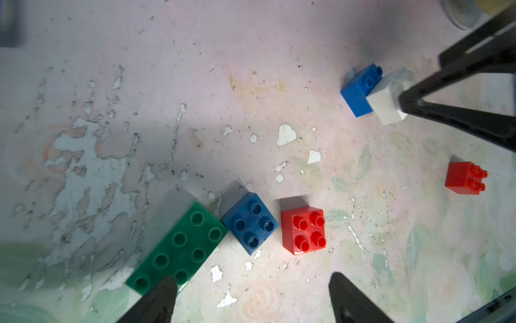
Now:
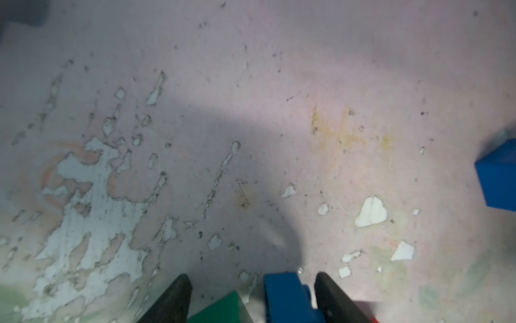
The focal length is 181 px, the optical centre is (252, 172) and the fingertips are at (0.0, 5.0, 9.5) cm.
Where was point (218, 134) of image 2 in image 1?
[168, 100]
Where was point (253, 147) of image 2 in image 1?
[195, 105]
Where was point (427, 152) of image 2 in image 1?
[309, 90]
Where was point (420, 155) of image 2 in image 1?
[305, 92]
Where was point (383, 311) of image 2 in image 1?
[313, 200]
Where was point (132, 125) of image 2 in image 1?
[106, 104]
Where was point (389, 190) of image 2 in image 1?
[293, 118]
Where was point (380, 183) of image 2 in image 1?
[286, 114]
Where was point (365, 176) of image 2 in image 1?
[275, 111]
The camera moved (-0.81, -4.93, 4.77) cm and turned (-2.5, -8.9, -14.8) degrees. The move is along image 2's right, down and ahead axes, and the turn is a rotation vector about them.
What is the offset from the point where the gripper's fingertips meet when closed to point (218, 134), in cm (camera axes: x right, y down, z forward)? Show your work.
In image 1: (168, 100)
Lens distortion: small
Without the rotation = (168, 100) rotated by (2.5, 8.9, 14.8) degrees = (220, 79)
Disparity in y = 79 - 134 = -55 px
Pixels from centre = 79 - 172 = -93 px
Depth = (focal length * move down - pixels from centre * move ahead) / disparity = (181 * (-4.93) - (-93) * 4.77) / (-55) = (-892.33 - (-443.61)) / (-55) = -448.72 / (-55) = 8.2 cm
Right of the camera = (x - centre x) * depth / focal length = (218 - 252) * 8.2 / 181 = -1.5 cm
Down from the camera = (y - centre y) * depth / focal length = (134 - 172) * 8.2 / 181 = -1.7 cm
From the fingertips = (right, down, depth) - fingertips = (-1.5, -1.7, 8.2) - (0.0, 5.0, 9.5) = (-1.5, -6.7, -1.3) cm
Between the fingers? no
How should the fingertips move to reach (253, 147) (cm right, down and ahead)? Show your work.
In image 1: (195, 105)
Lens distortion: small
Without the rotation = (195, 105) rotated by (2.5, 8.9, 14.8) degrees = (243, 89)
Disparity in y = 89 - 147 = -58 px
Pixels from centre = 89 - 172 = -83 px
Depth = (focal length * move down - pixels from centre * move ahead) / disparity = (181 * (-4.93) - (-83) * 4.77) / (-58) = (-892.33 - (-395.91)) / (-58) = -496.42 / (-58) = 8.6 cm
Right of the camera = (x - centre x) * depth / focal length = (253 - 252) * 8.6 / 181 = 0.0 cm
Down from the camera = (y - centre y) * depth / focal length = (147 - 172) * 8.6 / 181 = -1.2 cm
From the fingertips = (right, down, depth) - fingertips = (0.0, -1.2, 8.6) - (0.0, 5.0, 9.5) = (0.0, -6.2, -0.9) cm
Between the fingers? no
